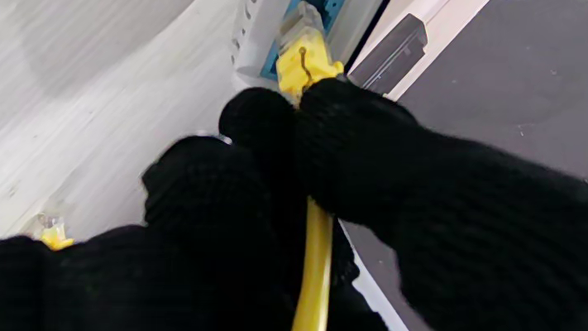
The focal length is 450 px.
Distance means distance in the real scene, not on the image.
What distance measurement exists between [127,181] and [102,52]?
0.125m

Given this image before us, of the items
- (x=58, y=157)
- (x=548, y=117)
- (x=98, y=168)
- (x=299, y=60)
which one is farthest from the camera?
(x=548, y=117)

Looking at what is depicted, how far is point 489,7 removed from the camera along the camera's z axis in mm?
558

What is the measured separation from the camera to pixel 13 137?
172 millimetres

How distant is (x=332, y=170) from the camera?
3.22 inches

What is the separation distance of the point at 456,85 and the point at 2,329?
537mm

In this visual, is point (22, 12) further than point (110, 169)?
No

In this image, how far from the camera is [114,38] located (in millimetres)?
183

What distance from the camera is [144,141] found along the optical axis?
0.272 metres

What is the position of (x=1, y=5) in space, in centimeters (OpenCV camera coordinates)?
(-9.0, -4.9, 12.9)

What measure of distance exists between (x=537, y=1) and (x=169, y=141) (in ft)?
1.630

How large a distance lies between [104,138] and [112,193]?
64 millimetres

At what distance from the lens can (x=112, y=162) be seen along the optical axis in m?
0.255

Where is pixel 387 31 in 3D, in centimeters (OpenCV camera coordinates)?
(11.2, -16.3, 54.6)

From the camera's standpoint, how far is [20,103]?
16.3cm

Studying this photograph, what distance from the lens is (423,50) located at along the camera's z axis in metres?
0.542

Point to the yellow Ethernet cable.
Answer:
(308, 323)

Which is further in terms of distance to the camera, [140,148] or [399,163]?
[140,148]
